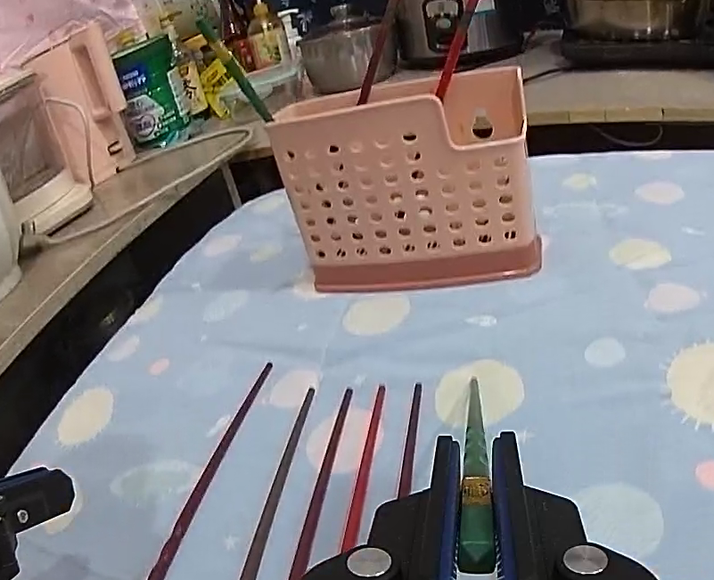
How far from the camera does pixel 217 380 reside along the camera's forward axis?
1.310 ft

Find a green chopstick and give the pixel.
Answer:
[475,477]

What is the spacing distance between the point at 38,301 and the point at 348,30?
0.694 metres

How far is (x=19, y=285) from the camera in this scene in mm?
545

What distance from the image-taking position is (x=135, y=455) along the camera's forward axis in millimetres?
354

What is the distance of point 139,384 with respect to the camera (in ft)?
1.399

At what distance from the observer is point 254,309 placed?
1.534 feet

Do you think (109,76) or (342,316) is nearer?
(342,316)

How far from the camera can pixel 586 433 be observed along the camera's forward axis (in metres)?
0.261

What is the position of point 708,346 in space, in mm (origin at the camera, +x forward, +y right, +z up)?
(278, 206, -32)

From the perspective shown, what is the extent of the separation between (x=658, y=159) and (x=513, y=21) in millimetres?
540

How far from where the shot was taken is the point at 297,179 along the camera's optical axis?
0.413 meters

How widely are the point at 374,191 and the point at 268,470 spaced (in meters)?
0.204

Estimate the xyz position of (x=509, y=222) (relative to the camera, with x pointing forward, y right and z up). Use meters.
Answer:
(0.383, 0.108, 0.049)

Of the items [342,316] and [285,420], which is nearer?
[285,420]

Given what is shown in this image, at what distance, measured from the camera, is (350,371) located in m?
0.361

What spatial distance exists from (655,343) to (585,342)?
44 mm

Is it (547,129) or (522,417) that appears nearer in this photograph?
(522,417)
